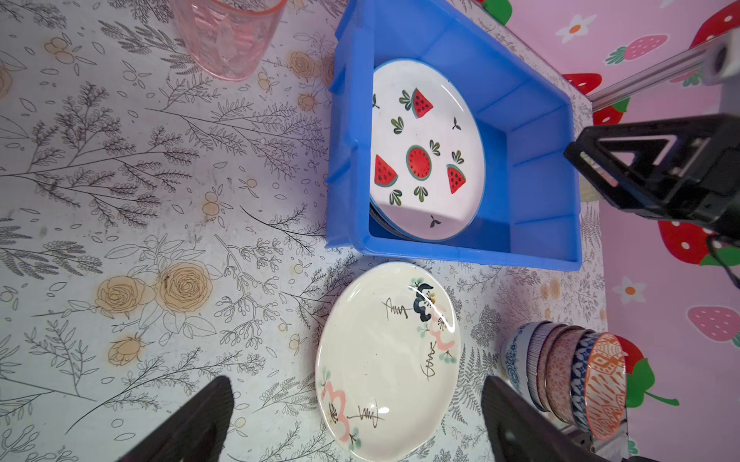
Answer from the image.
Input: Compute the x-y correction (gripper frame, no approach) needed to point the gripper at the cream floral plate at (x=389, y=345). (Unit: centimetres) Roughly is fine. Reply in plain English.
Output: It's 4 cm right and 15 cm down.
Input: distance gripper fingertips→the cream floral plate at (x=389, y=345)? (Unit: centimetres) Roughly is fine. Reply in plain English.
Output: 22 cm away.
